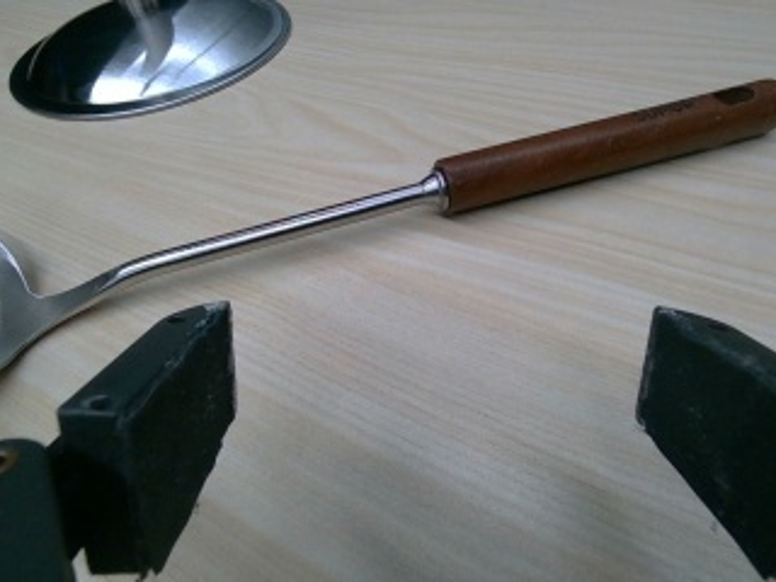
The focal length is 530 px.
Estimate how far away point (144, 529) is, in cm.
6.4
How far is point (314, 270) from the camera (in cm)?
16.5
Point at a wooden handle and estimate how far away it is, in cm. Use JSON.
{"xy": [508, 170], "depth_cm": 16.8}
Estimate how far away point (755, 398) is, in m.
0.069
